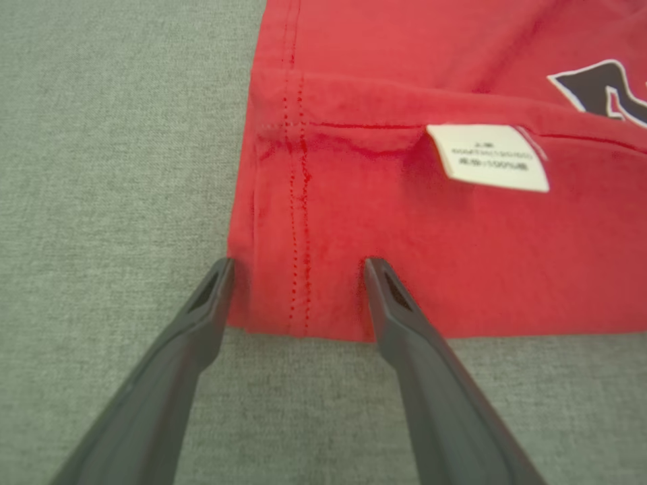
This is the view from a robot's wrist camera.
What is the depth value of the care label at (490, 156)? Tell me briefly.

The depth is 8.9 cm.

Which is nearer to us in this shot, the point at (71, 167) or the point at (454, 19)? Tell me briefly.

the point at (71, 167)

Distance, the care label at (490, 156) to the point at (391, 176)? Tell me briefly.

Around 3.4 cm, point to point.

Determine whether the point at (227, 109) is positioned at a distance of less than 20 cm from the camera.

Yes.

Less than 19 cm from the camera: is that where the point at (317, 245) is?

Yes.

